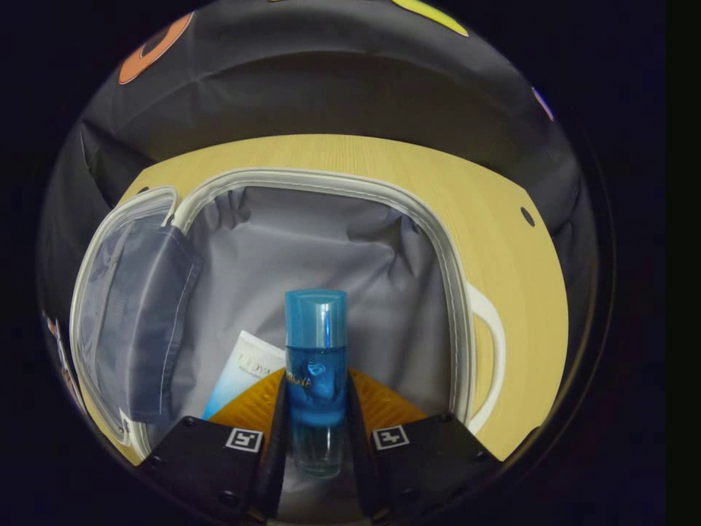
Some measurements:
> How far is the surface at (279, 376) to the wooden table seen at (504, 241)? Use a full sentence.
The surface at (279, 376) and the wooden table seen at (504, 241) sit about 33.4 cm from each other.
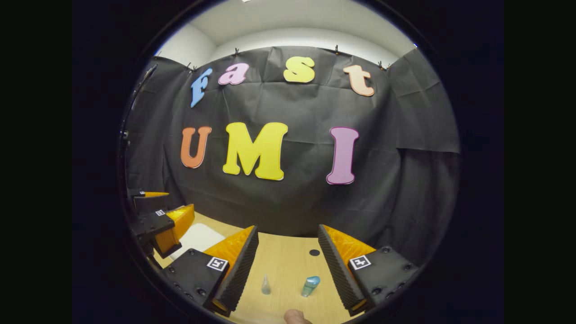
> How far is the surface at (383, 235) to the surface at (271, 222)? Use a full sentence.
The surface at (383, 235) and the surface at (271, 222) sit about 71.9 cm from each other.
